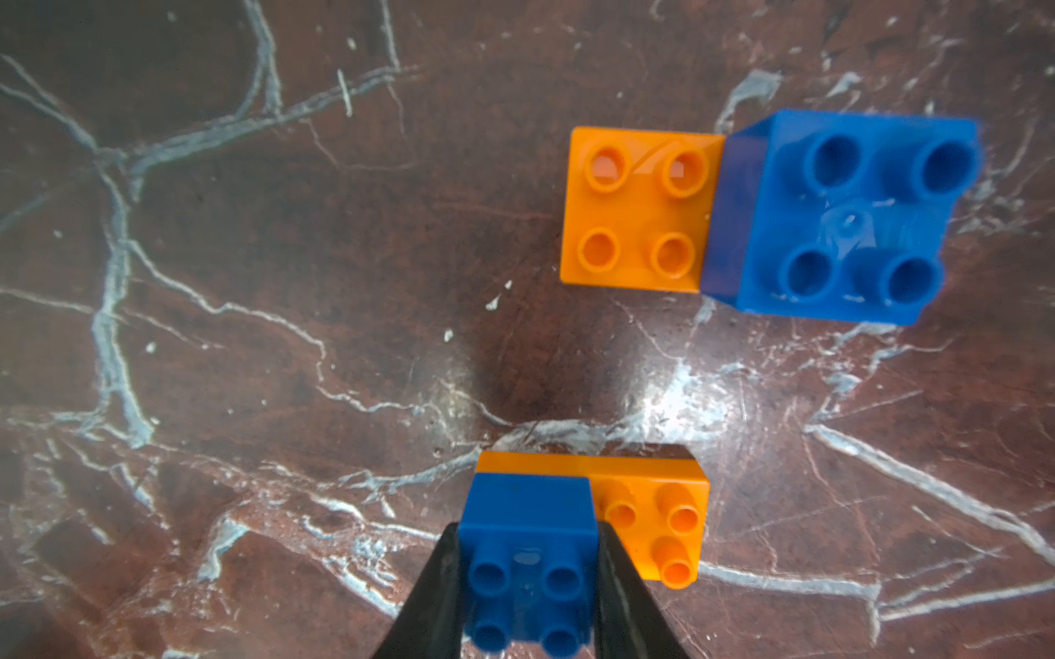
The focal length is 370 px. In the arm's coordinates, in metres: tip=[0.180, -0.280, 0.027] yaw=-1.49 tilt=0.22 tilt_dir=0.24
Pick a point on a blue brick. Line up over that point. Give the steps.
Blue brick: pixel (528, 575)
Spot straight below the gripper: (526, 537)
Gap right in the picture ~ 0.001 m
Gap up in the picture ~ 0.002 m
Picture right, in the arm's axes = (cos(yaw), sin(yaw)) = (cos(-1.49), sin(-1.49)) = (0.081, -0.997)
Picture up, in the arm's axes = (-sin(yaw), cos(yaw)) = (0.997, 0.081)
Move = gap right * picture right + gap up * picture up = 0.001 * (0.081, -0.997) + 0.002 * (0.997, 0.081) = (0.002, -0.001) m
Goal = tip + move = (0.180, -0.280) + (0.002, -0.001) = (0.182, -0.281) m
Distance to move = sqrt(0.002**2 + (-0.001)**2) = 0.002 m
Lined up to begin with (within 0.02 m)? 0.002 < 0.02, so yes
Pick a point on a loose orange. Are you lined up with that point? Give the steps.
Loose orange: pixel (633, 207)
Spot straight below the gripper: (526, 537)
Gap right in the picture ~ 0.023 m
Gap up in the picture ~ 0.076 m
Picture right, in the arm's axes = (cos(yaw), sin(yaw)) = (cos(-1.49), sin(-1.49)) = (0.081, -0.997)
Picture up, in the arm's axes = (-sin(yaw), cos(yaw)) = (0.997, 0.081)
Move = gap right * picture right + gap up * picture up = 0.023 * (0.081, -0.997) + 0.076 * (0.997, 0.081) = (0.078, -0.017) m
Goal = tip + move = (0.180, -0.280) + (0.078, -0.017) = (0.258, -0.297) m
Distance to move = sqrt(0.078**2 + (-0.017)**2) = 0.080 m
Lined up (within 0.02 m)? 0.080 >= 0.02, so no
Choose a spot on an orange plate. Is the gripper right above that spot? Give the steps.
Orange plate: pixel (658, 501)
Spot straight below the gripper: (526, 537)
Gap right in the picture ~ 0.035 m
Gap up in the picture ~ 0.007 m
Picture right, in the arm's axes = (cos(yaw), sin(yaw)) = (cos(-1.49), sin(-1.49)) = (0.081, -0.997)
Picture up, in the arm's axes = (-sin(yaw), cos(yaw)) = (0.997, 0.081)
Move = gap right * picture right + gap up * picture up = 0.035 * (0.081, -0.997) + 0.007 * (0.997, 0.081) = (0.010, -0.034) m
Goal = tip + move = (0.180, -0.280) + (0.010, -0.034) = (0.190, -0.314) m
Distance to move = sqrt(0.010**2 + (-0.034)**2) = 0.035 m
Lined up (within 0.02 m)? 0.035 >= 0.02, so no
